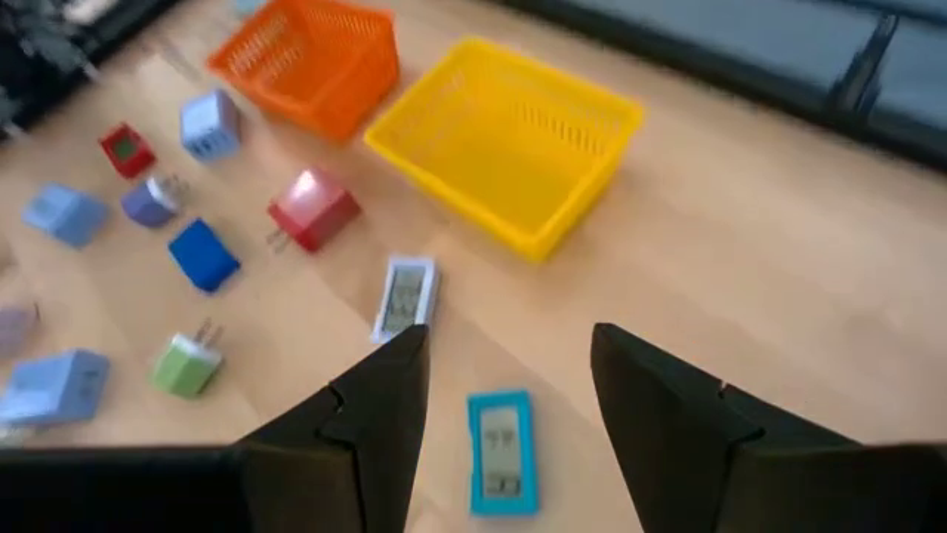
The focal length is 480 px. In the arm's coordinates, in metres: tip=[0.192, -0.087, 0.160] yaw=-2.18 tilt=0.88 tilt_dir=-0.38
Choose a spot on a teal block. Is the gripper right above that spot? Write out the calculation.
Teal block: at (497, 447)
Going straight down, the gripper lands at: (577, 445)
Offset right in the image ~ -0.042 m
Offset up in the image ~ 0.000 m
Image right, in the arm's axes = (cos(yaw), sin(yaw)) = (cos(-2.18), sin(-2.18)) = (-0.572, -0.820)
Image up, in the arm's axes = (-sin(yaw), cos(yaw)) = (0.820, -0.572)
Move = offset right * image right + offset up * image up = -0.042 * (-0.572, -0.820) + 0.000 * (0.820, -0.572) = (0.024, 0.034) m
Goal = tip + move = (0.192, -0.087) + (0.024, 0.034) = (0.216, -0.053) m
Distance to move = sqrt(0.024**2 + 0.034**2) = 0.042 m
Lined up (within 0.02 m)? 0.042 >= 0.02, so no
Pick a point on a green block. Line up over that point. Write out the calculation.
Green block: at (188, 364)
Going straight down, the gripper lands at: (577, 445)
Offset right in the image ~ -0.249 m
Offset up in the image ~ 0.054 m
Image right, in the arm's axes = (cos(yaw), sin(yaw)) = (cos(-2.18), sin(-2.18)) = (-0.572, -0.820)
Image up, in the arm's axes = (-sin(yaw), cos(yaw)) = (0.820, -0.572)
Move = offset right * image right + offset up * image up = -0.249 * (-0.572, -0.820) + 0.054 * (0.820, -0.572) = (0.187, 0.173) m
Goal = tip + move = (0.192, -0.087) + (0.187, 0.173) = (0.379, 0.086) m
Distance to move = sqrt(0.187**2 + 0.173**2) = 0.255 m
Lined up to begin with (within 0.02 m)? 0.255 >= 0.02, so no
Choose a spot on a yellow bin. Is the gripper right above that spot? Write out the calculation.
Yellow bin: at (508, 139)
Going straight down, the gripper lands at: (577, 445)
Offset right in the image ~ -0.031 m
Offset up in the image ~ 0.222 m
Image right, in the arm's axes = (cos(yaw), sin(yaw)) = (cos(-2.18), sin(-2.18)) = (-0.572, -0.820)
Image up, in the arm's axes = (-sin(yaw), cos(yaw)) = (0.820, -0.572)
Move = offset right * image right + offset up * image up = -0.031 * (-0.572, -0.820) + 0.222 * (0.820, -0.572) = (0.200, -0.102) m
Goal = tip + move = (0.192, -0.087) + (0.200, -0.102) = (0.392, -0.189) m
Distance to move = sqrt(0.200**2 + (-0.102)**2) = 0.225 m
Lined up (within 0.02 m)? 0.225 >= 0.02, so no
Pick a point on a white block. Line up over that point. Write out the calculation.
White block: at (400, 296)
Going straight down, the gripper lands at: (577, 445)
Offset right in the image ~ -0.105 m
Offset up in the image ~ 0.094 m
Image right, in the arm's axes = (cos(yaw), sin(yaw)) = (cos(-2.18), sin(-2.18)) = (-0.572, -0.820)
Image up, in the arm's axes = (-sin(yaw), cos(yaw)) = (0.820, -0.572)
Move = offset right * image right + offset up * image up = -0.105 * (-0.572, -0.820) + 0.094 * (0.820, -0.572) = (0.137, 0.032) m
Goal = tip + move = (0.192, -0.087) + (0.137, 0.032) = (0.329, -0.055) m
Distance to move = sqrt(0.137**2 + 0.032**2) = 0.141 m
Lined up to begin with (within 0.02 m)? 0.141 >= 0.02, so no
